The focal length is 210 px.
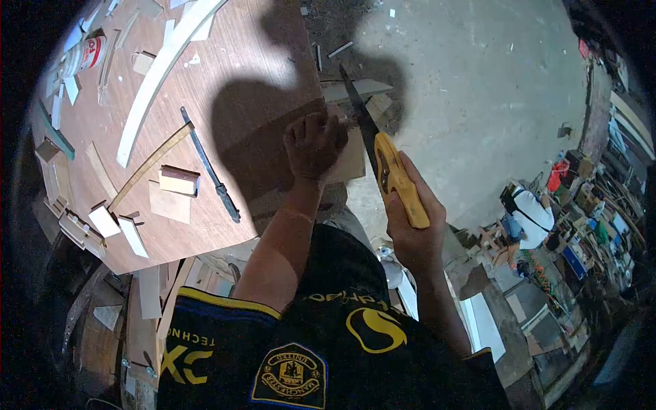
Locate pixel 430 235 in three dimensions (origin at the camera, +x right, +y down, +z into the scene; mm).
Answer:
(104, 27, 223)

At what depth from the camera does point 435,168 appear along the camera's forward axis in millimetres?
1446

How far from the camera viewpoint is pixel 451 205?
5.901 ft

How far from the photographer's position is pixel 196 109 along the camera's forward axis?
0.302 m

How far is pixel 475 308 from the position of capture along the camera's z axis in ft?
6.658

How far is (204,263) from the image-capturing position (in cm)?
155.5

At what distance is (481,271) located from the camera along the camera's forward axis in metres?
1.646

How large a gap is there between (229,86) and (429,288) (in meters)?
0.467

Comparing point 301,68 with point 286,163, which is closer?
point 301,68

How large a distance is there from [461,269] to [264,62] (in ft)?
6.007

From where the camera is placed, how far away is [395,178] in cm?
24.6

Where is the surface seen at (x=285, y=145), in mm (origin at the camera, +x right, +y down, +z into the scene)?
(-103, -127, 376)

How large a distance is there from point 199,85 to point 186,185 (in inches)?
8.87

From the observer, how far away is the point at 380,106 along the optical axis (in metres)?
1.075

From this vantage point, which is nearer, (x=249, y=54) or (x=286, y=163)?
(x=249, y=54)

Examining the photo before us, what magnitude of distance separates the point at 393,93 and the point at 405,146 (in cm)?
36.6

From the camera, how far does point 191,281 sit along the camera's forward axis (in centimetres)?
153.2

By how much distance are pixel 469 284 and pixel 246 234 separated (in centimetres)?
177.8

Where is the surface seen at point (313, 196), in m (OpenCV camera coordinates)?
(-0.047, -0.030, 0.389)

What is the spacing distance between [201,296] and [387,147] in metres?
0.287
